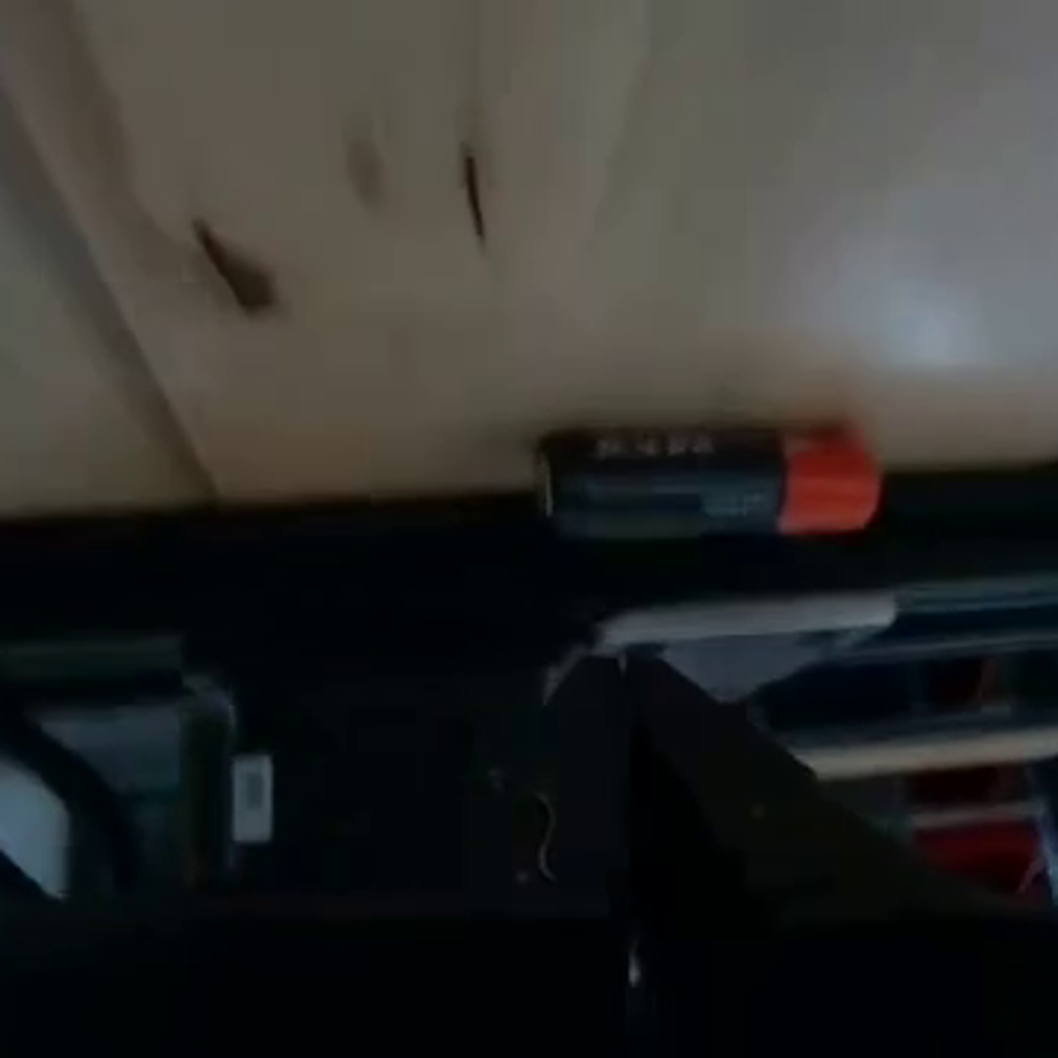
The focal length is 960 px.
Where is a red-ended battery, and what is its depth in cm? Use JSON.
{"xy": [639, 483], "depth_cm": 13.4}
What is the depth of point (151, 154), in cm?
7.6
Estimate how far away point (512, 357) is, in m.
0.113
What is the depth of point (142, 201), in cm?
8.1
